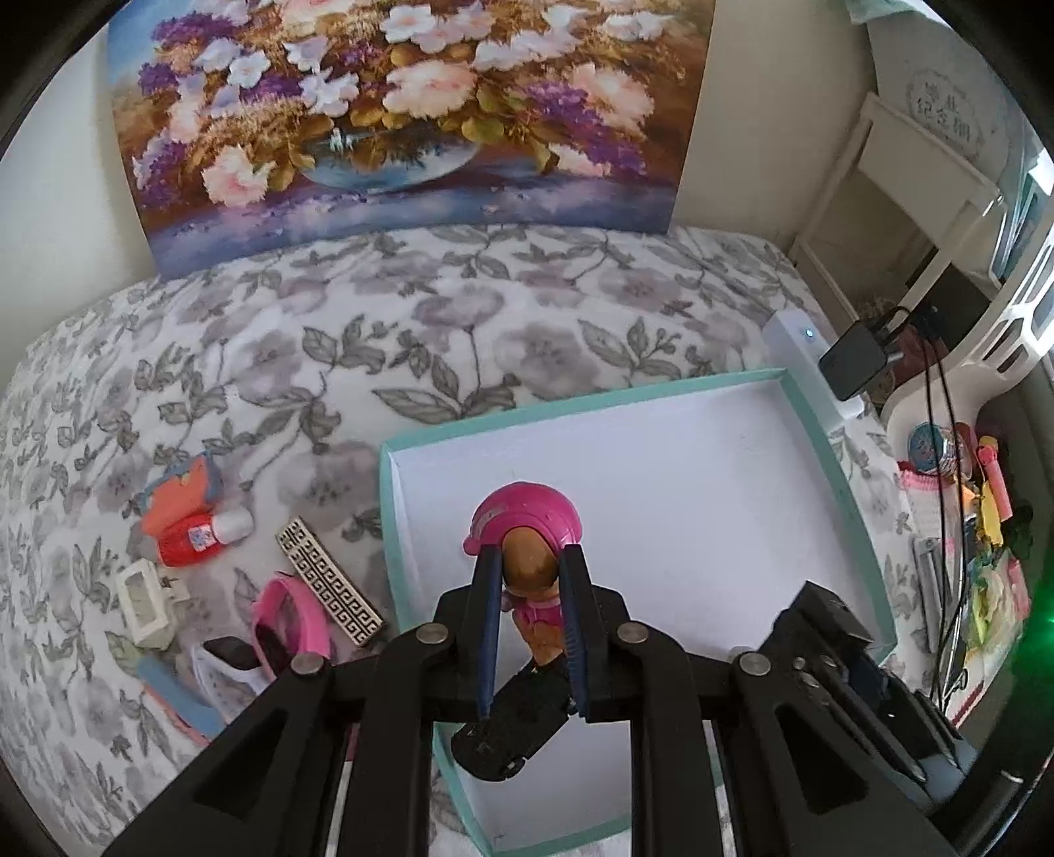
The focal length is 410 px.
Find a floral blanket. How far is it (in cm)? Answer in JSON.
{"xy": [283, 364], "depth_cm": 26.1}
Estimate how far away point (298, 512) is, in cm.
21.5
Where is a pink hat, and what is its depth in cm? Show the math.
Position in the image: (521, 504)
Edge pixels: (472, 519), (578, 516)
Apparent span = √((578 − 472)² + (519 − 516)²) = 106 px
Real span ≈ 3.6 cm
Depth = focal length × real span ÷ apparent span = 410 × 3.6 ÷ 106 = 13.9 cm
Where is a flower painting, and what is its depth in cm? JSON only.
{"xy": [316, 149], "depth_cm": 25.3}
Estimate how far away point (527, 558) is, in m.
0.122
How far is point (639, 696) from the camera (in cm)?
6.4
